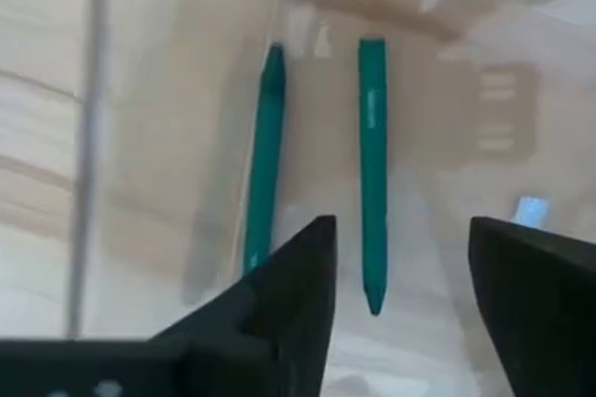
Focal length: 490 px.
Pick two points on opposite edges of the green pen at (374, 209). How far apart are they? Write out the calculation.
True span ≈ 9.6 cm
Opposite edges: (371, 38), (377, 314)
Apparent span = √((377 − 371)² + (314 − 38)²) = 276 px
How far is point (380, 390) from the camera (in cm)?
18.8
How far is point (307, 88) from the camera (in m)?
0.157
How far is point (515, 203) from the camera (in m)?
0.167
